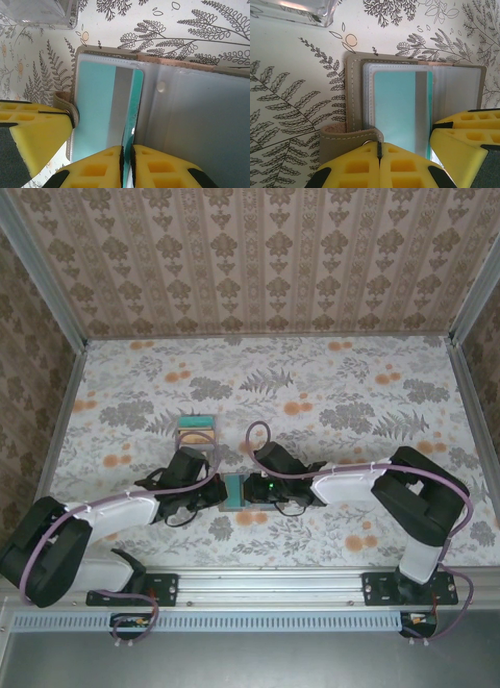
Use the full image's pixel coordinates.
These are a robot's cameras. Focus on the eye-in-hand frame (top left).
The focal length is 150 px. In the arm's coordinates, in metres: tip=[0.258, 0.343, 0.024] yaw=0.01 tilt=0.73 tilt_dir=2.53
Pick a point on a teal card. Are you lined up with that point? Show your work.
Teal card: pixel (94, 106)
Spot straight below the gripper: (128, 152)
Offset right in the picture: about -0.030 m
Offset up in the picture: about 0.027 m
Picture right, in the arm's axes = (cos(yaw), sin(yaw)) = (cos(0.01), sin(0.01)) = (1.000, 0.010)
Picture up, in the arm's axes = (-sin(yaw), cos(yaw)) = (-0.010, 1.000)
Move = offset right * picture right + offset up * picture up = -0.030 * (1.000, 0.010) + 0.027 * (-0.010, 1.000) = (-0.030, 0.027) m
Target = tip + move = (0.258, 0.343) + (-0.030, 0.027) = (0.228, 0.370) m
Distance to move = sqrt((-0.030)^2 + 0.027^2) = 0.040 m
Lined up (within 0.02 m)? 0.040 >= 0.02, so no
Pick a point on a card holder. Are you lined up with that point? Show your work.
Card holder: pixel (203, 117)
Spot straight below the gripper: (128, 152)
Offset right in the picture: about 0.041 m
Offset up in the picture: about 0.026 m
Picture right, in the arm's axes = (cos(yaw), sin(yaw)) = (cos(0.01), sin(0.01)) = (1.000, 0.010)
Picture up, in the arm's axes = (-sin(yaw), cos(yaw)) = (-0.010, 1.000)
Move = offset right * picture right + offset up * picture up = 0.041 * (1.000, 0.010) + 0.026 * (-0.010, 1.000) = (0.041, 0.026) m
Target = tip + move = (0.258, 0.343) + (0.041, 0.026) = (0.299, 0.369) m
Distance to move = sqrt(0.041^2 + 0.026^2) = 0.049 m
Lined up (within 0.02 m)? 0.049 >= 0.02, so no
